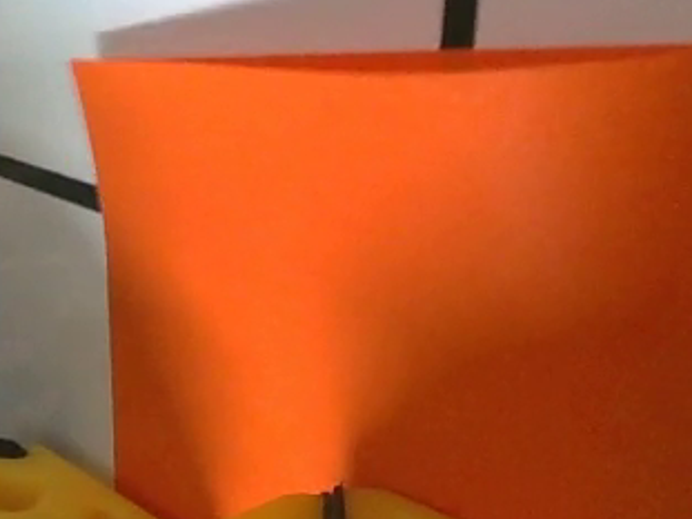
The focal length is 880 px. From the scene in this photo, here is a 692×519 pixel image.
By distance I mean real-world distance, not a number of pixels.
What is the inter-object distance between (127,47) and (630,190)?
0.248 feet

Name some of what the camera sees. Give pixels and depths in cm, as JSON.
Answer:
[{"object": "paper", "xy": [430, 255], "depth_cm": 8.1}]

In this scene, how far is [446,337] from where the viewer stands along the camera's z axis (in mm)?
82

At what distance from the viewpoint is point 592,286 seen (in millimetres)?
70

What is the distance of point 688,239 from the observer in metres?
0.065

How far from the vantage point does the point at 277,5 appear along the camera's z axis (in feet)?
0.315

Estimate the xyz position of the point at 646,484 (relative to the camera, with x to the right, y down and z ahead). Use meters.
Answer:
(0.024, 0.018, 0.071)

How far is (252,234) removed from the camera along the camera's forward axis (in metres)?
0.099

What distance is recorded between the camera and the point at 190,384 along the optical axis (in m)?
0.114

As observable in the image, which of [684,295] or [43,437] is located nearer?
[684,295]

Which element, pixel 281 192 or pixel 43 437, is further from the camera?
pixel 43 437

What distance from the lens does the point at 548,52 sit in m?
0.073

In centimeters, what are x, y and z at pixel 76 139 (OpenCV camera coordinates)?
(-4.0, -1.8, 12.9)

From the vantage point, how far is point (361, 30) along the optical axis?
0.088 metres

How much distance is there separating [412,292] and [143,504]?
6.6cm

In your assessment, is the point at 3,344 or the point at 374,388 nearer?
the point at 374,388
